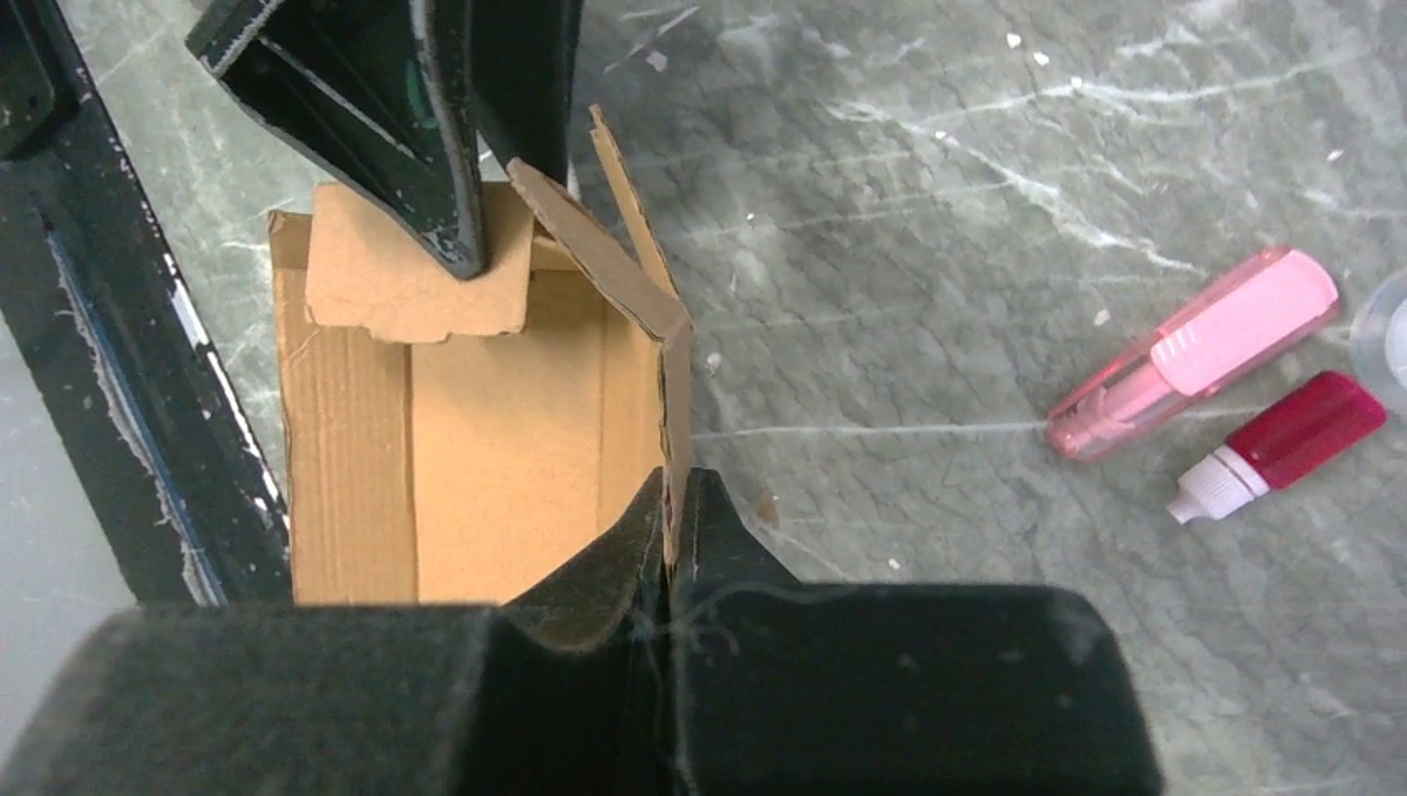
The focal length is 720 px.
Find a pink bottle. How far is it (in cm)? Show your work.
Pixel: (1268, 305)
Edges: (1166, 321), (1212, 394)
Span in the image = sqrt((1212 - 1166)^2 + (394 - 321)^2) = 86 px
Real span ≈ 2.5 cm
Depth = focal length * real span / span in the image = 720 * 2.5 / 86 = 20.9 cm
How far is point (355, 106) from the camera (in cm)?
18.9
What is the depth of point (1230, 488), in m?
0.210
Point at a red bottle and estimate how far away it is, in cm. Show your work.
Pixel: (1326, 415)
Edges: (1250, 421), (1292, 483)
Span in the image = sqrt((1292 - 1250)^2 + (483 - 421)^2) = 75 px
Real span ≈ 2.0 cm
Depth = focal length * real span / span in the image = 720 * 2.0 / 75 = 19.2 cm
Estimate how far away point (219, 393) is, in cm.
34.5
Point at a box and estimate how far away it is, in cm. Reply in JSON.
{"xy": [485, 393], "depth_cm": 26.4}
